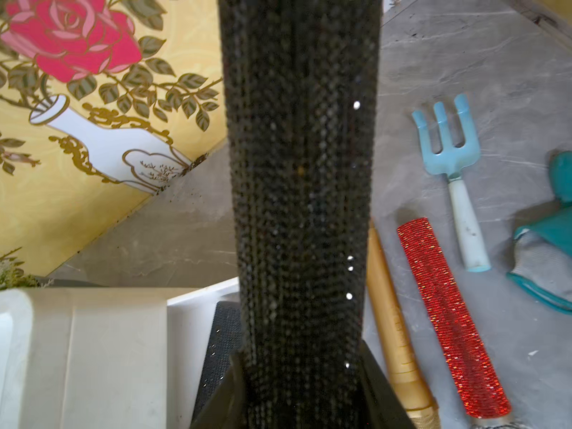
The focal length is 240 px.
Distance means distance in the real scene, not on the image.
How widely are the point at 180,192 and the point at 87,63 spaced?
22.1 centimetres

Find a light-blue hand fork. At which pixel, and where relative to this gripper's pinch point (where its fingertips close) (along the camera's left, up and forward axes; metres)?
(446, 149), offset (-0.211, 0.133, 0.220)

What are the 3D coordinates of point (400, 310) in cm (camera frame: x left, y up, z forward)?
(-13.3, -10.3, 27.1)

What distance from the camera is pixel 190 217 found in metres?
0.462

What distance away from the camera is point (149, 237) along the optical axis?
1.607 ft

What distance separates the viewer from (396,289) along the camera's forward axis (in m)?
0.299

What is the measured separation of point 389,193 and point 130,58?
1.301 feet

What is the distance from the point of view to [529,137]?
283 millimetres

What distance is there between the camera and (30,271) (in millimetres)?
568

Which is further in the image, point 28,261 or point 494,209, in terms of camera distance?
point 28,261

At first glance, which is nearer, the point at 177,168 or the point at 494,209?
the point at 494,209

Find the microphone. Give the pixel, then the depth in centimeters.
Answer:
(301, 185), 5.3 centimeters

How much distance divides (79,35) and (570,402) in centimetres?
64.2

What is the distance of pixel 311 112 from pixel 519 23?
48.5 cm

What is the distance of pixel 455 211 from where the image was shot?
0.945 feet

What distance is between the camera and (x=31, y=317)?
16.0 centimetres

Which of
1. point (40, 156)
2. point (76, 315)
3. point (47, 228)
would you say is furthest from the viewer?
point (47, 228)

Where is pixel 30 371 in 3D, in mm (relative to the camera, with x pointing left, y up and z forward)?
(151, -87, 151)

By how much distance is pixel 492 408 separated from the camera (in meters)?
0.210
